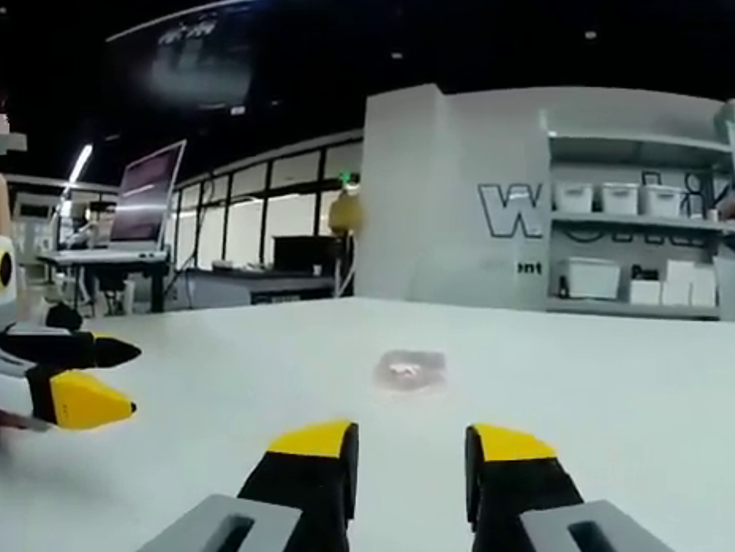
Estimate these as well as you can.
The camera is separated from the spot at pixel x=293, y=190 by 4.37 m.
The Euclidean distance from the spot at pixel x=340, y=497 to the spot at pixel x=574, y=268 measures 2.38 m.
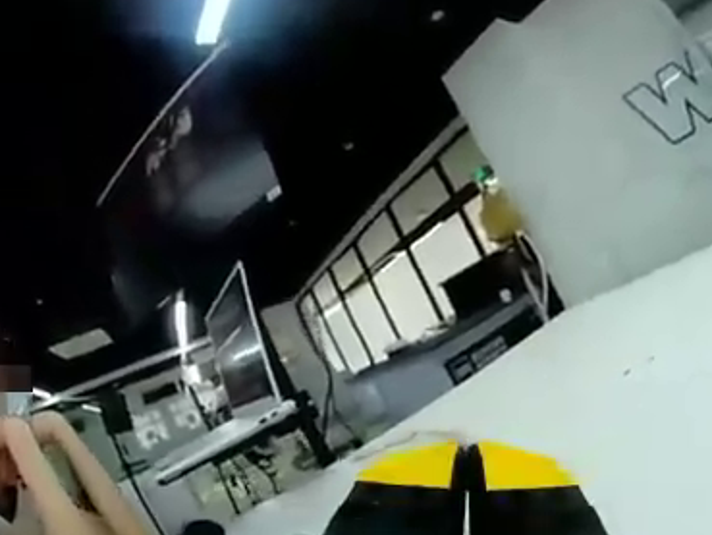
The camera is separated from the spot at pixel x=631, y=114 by 2.00 m.
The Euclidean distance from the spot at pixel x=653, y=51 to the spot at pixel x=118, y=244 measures 2.84 m.
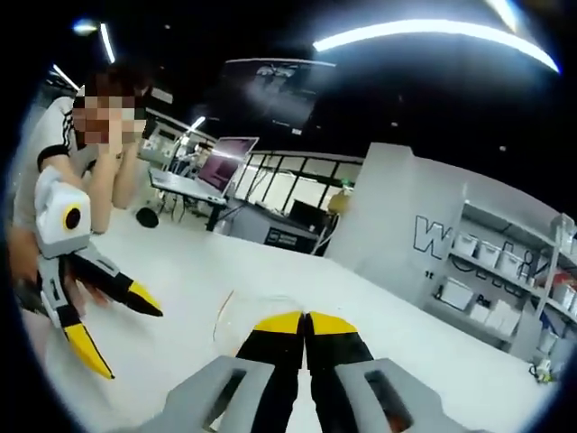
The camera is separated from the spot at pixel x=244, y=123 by 0.62 m.
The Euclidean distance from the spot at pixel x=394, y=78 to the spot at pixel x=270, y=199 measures 4.19 m.
